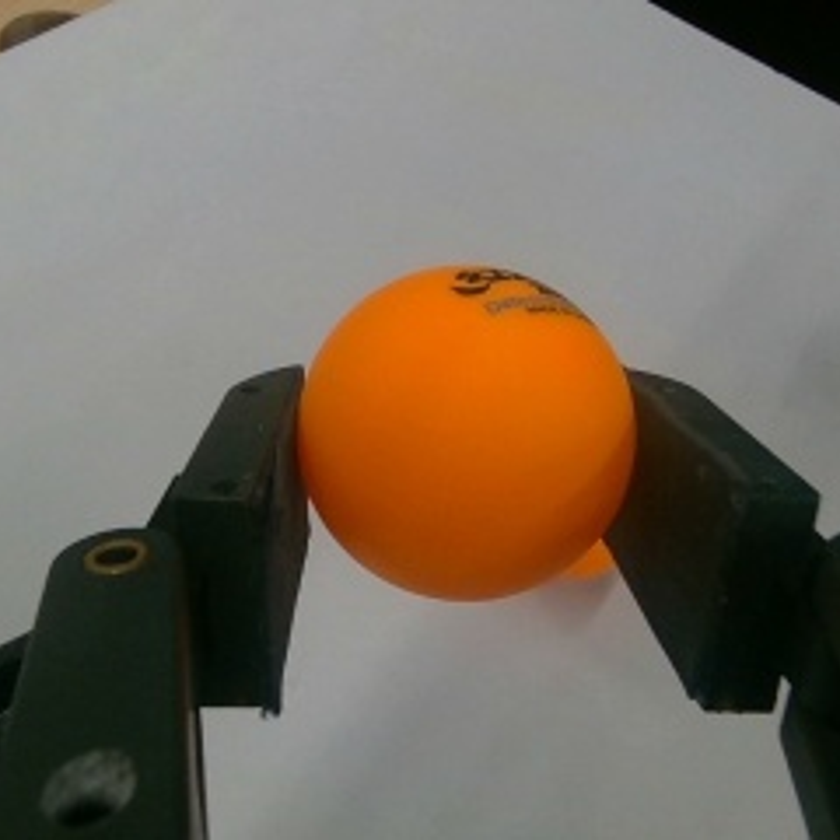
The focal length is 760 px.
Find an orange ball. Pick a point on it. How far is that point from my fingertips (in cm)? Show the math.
Where the fingertips would meet: pixel (447, 463), depth ≈ 11.2 cm
Orange ball: pixel (467, 414), depth ≈ 8.1 cm
Ahead = object depth − fingertip depth = 8.1 − 11.2 = -3.1 cm
Right of the fingertips ≈ -0.1 cm
Down from the fingertips ≈ -0.7 cm
Straight-line distance = √(ahead² + right² + down²) = √((-3.1)² + (-0.1)² + (-0.7)²) = 3.2 cm
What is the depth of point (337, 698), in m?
0.20
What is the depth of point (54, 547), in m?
0.21
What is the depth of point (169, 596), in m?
0.07
